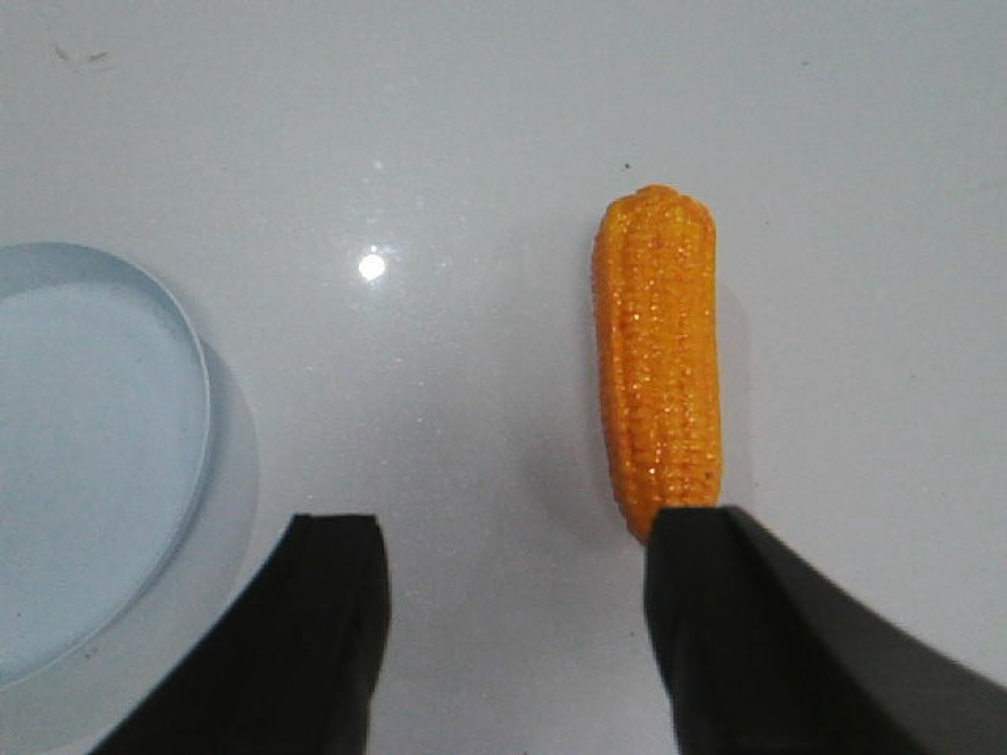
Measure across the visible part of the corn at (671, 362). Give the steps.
Real size ≈ 4.0 cm
Edges: (600, 364), (717, 361)
Size in pixels = √((717 - 600)² + (364 - 361)²) = 117 px
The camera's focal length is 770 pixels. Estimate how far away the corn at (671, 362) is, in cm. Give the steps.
Distance from the camera = focal length × real size / size in pixels = 770 × 4.0 / 117 = 26.3 cm
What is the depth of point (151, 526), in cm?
30.4
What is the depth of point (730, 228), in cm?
32.3
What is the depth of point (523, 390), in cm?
30.7
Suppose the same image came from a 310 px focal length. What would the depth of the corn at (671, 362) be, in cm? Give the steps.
Distance from the camera = focal length × real size / size in pixels = 310 × 4.0 / 117 = 10.6 cm
